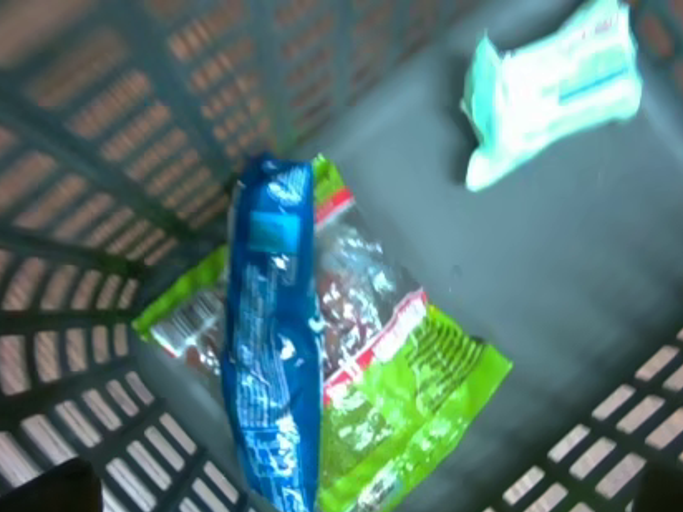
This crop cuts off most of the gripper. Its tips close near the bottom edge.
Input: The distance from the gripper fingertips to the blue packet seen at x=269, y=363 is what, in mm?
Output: About 167 mm from the blue packet seen at x=269, y=363.
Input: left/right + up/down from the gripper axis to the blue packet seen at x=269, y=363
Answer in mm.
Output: The in-plane displacement from the gripper axis to the blue packet seen at x=269, y=363 amounts to 42 mm to the left and 68 mm down.
